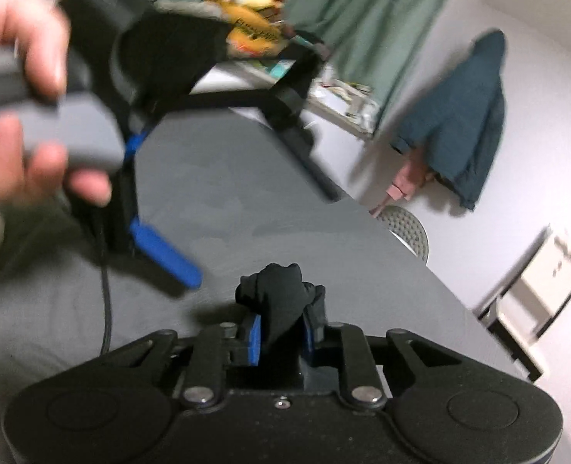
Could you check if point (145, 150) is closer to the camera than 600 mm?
yes
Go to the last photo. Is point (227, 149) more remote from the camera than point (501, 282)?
no
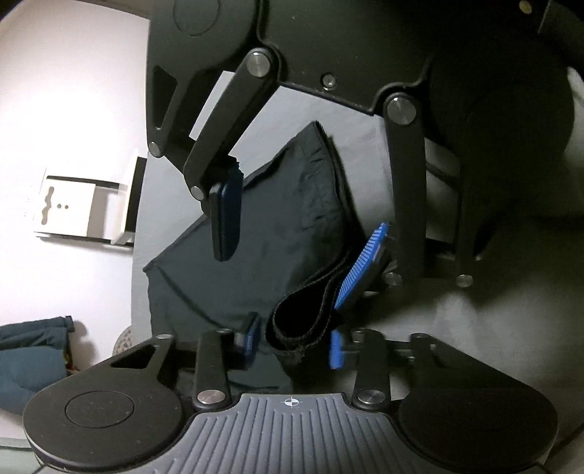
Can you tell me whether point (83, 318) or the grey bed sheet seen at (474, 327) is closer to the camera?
The grey bed sheet seen at (474, 327) is nearer.
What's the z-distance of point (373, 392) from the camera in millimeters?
Roughly 61 mm from the viewpoint.
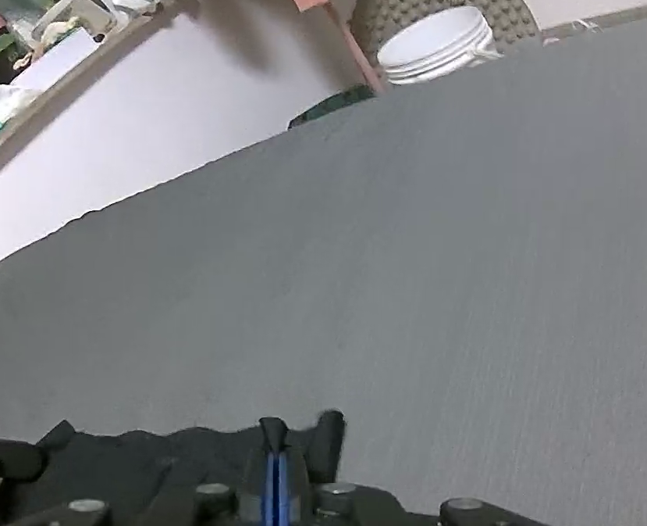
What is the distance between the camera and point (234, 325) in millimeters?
It's 289 mm away.
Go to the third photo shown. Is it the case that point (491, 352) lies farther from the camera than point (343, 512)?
yes
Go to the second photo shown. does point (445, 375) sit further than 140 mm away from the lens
no
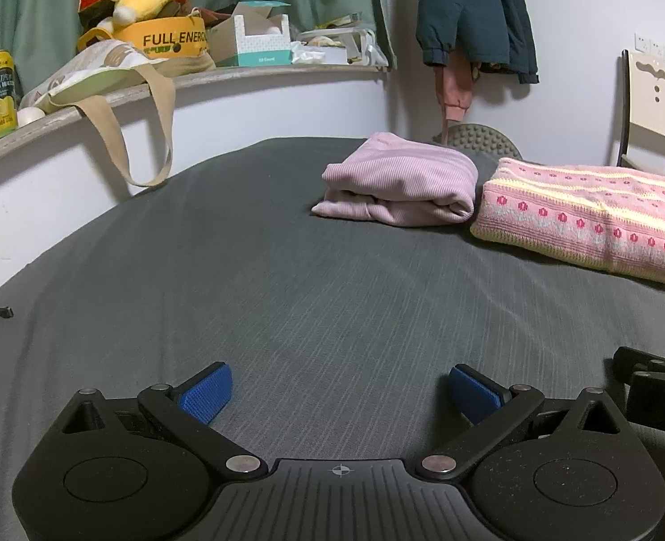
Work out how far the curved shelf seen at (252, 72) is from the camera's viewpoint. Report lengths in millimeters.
It's 533 mm away.
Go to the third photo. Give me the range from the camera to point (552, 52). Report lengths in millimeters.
316 mm.
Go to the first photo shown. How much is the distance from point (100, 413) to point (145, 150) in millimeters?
About 390 mm, straight-line.
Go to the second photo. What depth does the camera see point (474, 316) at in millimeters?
I'd say 81 mm.
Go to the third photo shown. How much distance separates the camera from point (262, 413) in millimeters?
230 mm, roughly.
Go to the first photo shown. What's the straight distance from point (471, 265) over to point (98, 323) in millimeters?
Around 1733 mm, point to point.
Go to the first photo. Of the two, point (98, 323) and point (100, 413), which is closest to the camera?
The nearer one is point (100, 413).
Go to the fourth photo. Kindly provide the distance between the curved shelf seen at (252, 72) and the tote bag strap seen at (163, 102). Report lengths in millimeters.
Around 224 mm, point to point.
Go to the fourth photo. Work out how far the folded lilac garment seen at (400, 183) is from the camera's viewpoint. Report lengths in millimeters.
Maybe 252 mm.
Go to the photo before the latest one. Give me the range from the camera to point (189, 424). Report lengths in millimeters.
Point (189, 424) sits about 250 mm away.
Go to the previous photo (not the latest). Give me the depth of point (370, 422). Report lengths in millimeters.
196 mm or so.
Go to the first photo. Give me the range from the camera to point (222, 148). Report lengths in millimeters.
515 mm, roughly.
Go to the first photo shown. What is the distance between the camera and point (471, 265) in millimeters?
Point (471, 265) sits about 1405 mm away.
